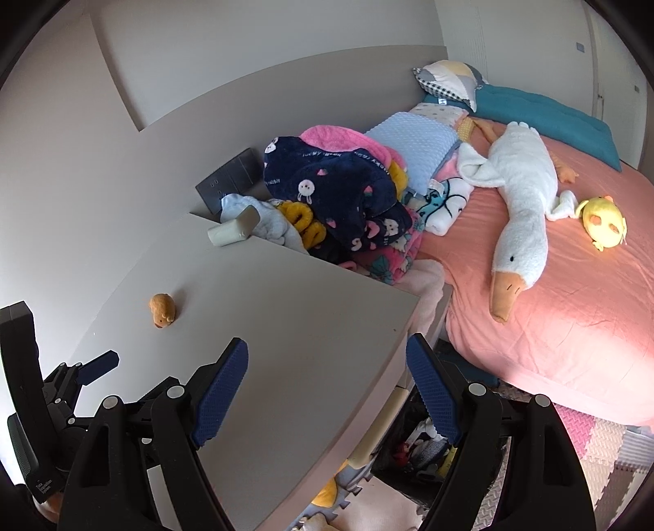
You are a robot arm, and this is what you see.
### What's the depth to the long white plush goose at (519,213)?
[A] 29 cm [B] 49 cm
B

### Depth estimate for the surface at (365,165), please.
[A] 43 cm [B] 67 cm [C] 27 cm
A

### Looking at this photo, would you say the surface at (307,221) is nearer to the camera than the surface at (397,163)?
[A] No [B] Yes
B

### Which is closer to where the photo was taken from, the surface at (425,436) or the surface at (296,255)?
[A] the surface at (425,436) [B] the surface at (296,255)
B

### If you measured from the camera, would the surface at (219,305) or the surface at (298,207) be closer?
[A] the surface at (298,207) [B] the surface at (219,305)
B

